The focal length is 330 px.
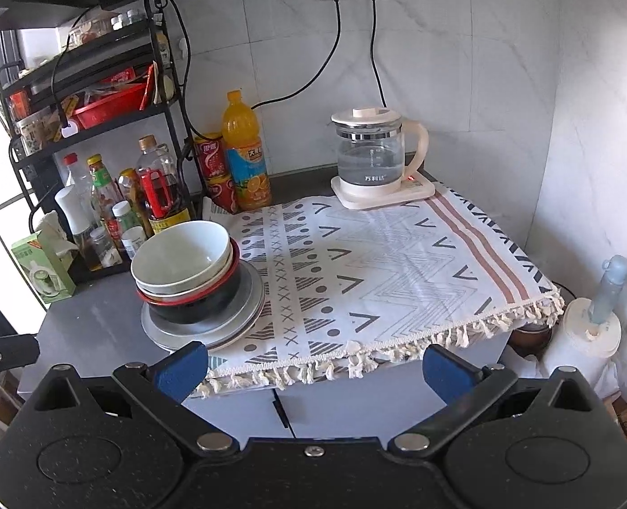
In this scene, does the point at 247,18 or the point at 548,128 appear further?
the point at 548,128

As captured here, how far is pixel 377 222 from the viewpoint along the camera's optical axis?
0.677m

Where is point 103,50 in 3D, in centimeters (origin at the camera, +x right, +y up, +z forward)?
(-44.8, 44.2, 51.1)

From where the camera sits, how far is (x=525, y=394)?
0.228 ft

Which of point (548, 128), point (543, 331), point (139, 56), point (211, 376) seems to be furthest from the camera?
point (548, 128)

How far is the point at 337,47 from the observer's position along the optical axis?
2.205ft

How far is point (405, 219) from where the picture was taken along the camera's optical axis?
2.226 feet

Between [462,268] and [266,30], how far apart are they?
0.642m

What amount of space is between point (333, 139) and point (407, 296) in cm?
47.5

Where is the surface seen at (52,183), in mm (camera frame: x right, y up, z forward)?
(-667, 187, 650)

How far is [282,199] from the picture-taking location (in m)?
0.797

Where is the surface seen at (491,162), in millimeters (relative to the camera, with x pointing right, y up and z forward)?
(569, 299, 939)

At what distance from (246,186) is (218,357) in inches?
16.54

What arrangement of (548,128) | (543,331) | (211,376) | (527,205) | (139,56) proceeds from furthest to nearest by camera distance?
1. (527,205)
2. (548,128)
3. (543,331)
4. (139,56)
5. (211,376)

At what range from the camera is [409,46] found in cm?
69.2

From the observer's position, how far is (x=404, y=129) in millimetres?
682

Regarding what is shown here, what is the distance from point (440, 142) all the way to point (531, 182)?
1.522 feet

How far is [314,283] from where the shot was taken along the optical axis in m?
0.552

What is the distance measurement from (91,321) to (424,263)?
25.13 inches

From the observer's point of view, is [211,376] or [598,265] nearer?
[211,376]

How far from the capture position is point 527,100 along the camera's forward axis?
0.827 meters

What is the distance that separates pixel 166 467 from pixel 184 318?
422 mm

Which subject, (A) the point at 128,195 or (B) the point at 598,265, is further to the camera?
(B) the point at 598,265
